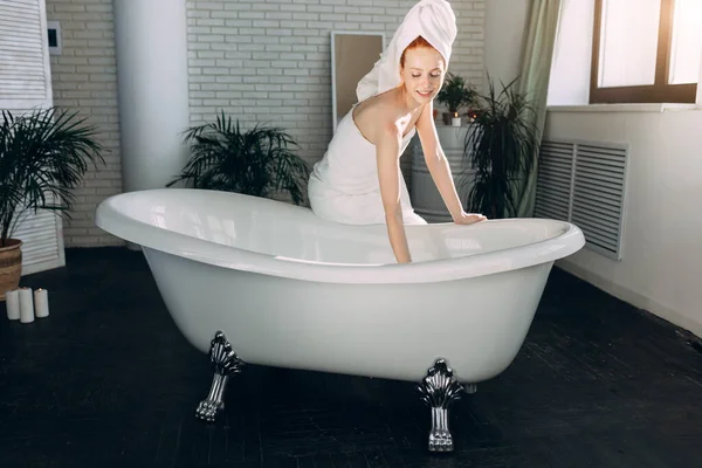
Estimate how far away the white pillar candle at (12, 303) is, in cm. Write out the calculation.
Opposite edges: (12, 290), (13, 320)
Actual span: about 15.7 cm
Span in the image = sqrt((13 - 12)^2 + (320 - 290)^2) = 30 px
Focal length: about 690 px
Distance = focal length * actual span / span in the image = 690 * 15.7 / 30 = 361.1 cm
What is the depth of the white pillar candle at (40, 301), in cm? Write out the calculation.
Opposite edges: (40, 287), (42, 318)
Actual span: about 15.9 cm
Span in the image = sqrt((42 - 40)^2 + (318 - 287)^2) = 31 px
Distance = focal length * actual span / span in the image = 690 * 15.9 / 31 = 353.9 cm
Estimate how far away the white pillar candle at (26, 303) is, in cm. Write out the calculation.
Opposite edges: (26, 287), (27, 323)
Actual span: about 18.3 cm
Span in the image = sqrt((27 - 26)^2 + (323 - 287)^2) = 36 px
Distance = focal length * actual span / span in the image = 690 * 18.3 / 36 = 350.8 cm
